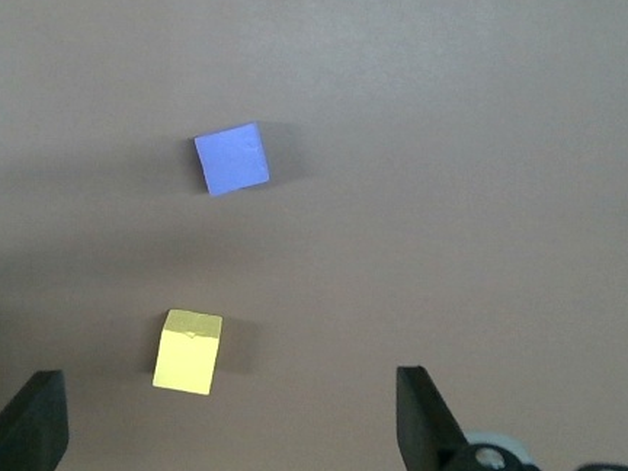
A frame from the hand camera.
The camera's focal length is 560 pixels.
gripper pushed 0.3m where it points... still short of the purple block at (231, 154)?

Yes.

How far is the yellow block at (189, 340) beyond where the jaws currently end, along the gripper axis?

0.388m.

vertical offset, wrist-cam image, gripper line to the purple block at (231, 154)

0.032m up.

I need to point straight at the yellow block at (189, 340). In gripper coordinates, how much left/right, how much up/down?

0.066m to the left, then 0.156m down.

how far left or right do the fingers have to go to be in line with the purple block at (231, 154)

0.022m to the left.

